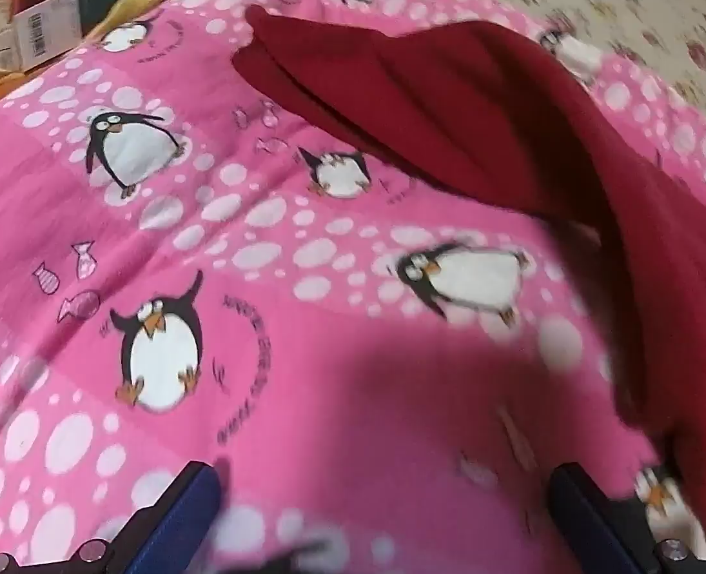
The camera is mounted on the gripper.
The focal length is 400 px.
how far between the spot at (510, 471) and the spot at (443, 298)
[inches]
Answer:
2.6 inches
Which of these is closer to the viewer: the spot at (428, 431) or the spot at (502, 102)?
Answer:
The spot at (428, 431)
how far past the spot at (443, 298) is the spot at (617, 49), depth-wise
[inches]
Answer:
3.7 inches
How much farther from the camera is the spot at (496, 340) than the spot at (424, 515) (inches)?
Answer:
1.6 inches
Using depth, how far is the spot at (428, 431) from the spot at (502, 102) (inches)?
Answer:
5.4 inches
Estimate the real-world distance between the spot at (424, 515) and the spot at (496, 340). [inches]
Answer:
2.5 inches
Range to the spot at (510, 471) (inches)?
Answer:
3.6 inches
